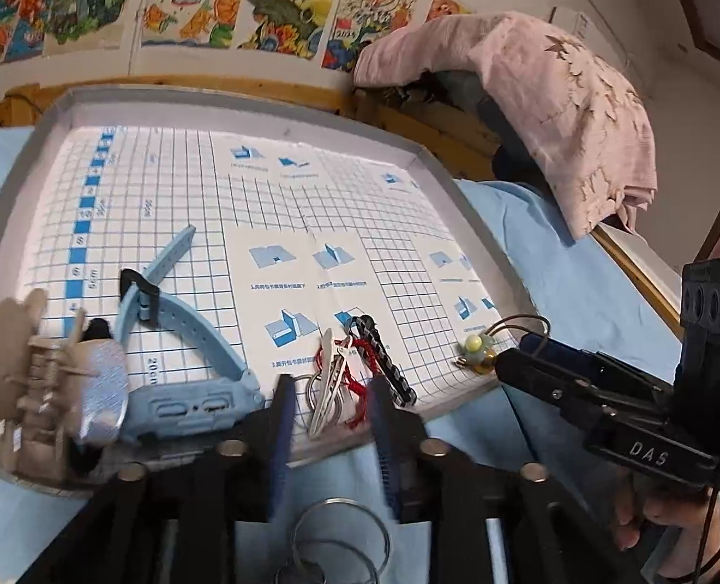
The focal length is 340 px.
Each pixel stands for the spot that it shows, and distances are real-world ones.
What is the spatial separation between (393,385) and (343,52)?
1036 mm

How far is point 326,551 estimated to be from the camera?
0.11 metres

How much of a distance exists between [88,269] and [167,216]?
57mm

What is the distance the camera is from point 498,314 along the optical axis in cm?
27.4

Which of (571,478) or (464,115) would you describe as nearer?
(571,478)

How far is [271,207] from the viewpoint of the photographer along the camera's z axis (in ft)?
0.69

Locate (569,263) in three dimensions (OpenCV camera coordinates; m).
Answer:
(0.251, -0.035, 0.346)

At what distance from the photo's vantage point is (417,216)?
298 millimetres

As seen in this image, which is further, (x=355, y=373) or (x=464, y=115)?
(x=464, y=115)

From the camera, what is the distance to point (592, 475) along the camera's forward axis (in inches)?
6.06

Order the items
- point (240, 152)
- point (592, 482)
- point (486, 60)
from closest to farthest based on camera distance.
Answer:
point (592, 482) → point (240, 152) → point (486, 60)

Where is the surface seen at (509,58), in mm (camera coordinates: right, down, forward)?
(267, -402, 433)

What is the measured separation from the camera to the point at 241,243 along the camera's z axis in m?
0.18

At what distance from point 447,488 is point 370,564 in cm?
8.7

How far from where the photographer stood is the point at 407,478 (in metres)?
0.07

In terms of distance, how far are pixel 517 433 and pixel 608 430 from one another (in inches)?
3.83

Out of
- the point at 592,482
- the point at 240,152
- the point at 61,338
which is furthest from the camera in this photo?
the point at 240,152

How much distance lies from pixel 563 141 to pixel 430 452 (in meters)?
0.50

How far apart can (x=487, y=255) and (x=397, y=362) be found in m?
0.16

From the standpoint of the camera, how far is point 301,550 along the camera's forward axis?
4.14 inches

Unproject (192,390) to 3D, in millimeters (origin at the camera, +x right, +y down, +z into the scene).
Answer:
(-52, 31, 92)

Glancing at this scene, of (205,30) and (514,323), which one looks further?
(205,30)

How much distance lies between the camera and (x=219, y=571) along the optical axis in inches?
1.47
